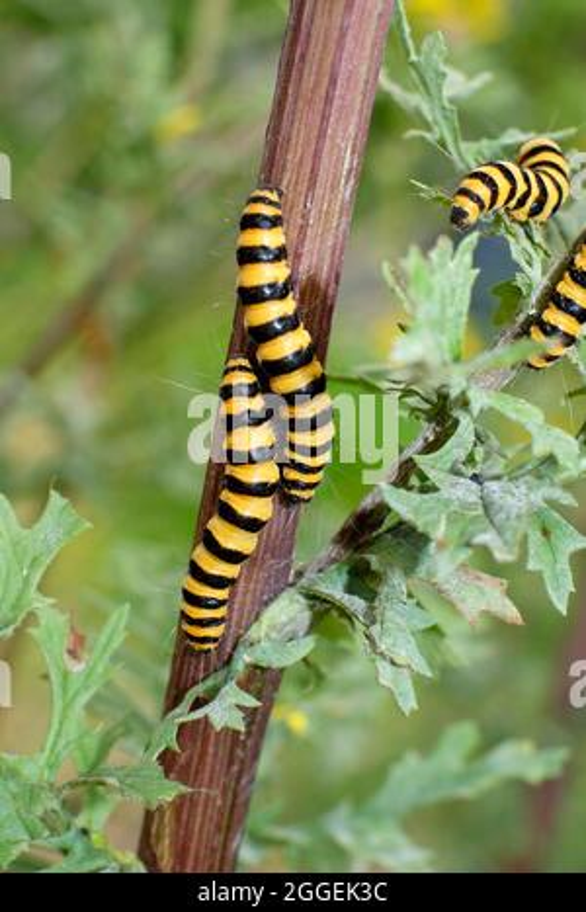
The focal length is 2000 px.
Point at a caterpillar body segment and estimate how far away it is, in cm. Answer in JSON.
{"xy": [284, 342], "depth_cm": 15.3}
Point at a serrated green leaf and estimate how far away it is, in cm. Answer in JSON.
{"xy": [73, 680], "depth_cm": 17.3}
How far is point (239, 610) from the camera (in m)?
0.164
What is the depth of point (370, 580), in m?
0.162
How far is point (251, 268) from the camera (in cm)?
15.2
